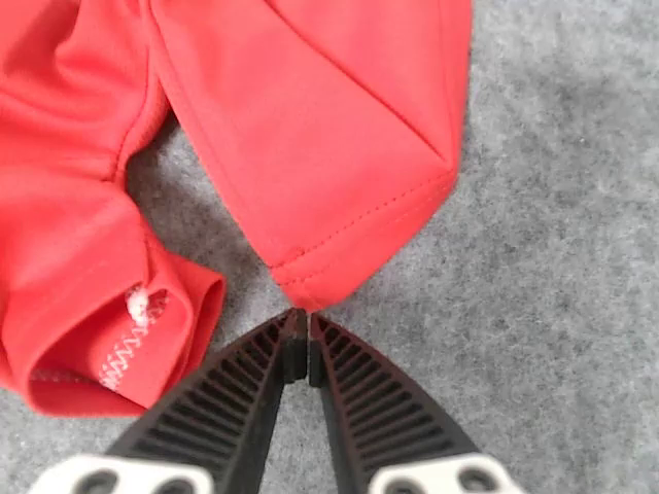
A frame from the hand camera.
measured depth of pixel (256, 356) = 10.7 centimeters
est. distance pixel (489, 292) to pixel (124, 89) = 14.8 centimeters
measured depth of pixel (480, 338) = 17.8 centimeters
distance from camera to pixel (124, 89) = 15.3 centimeters
true distance pixel (399, 320) to pixel (480, 338) = 3.1 centimeters
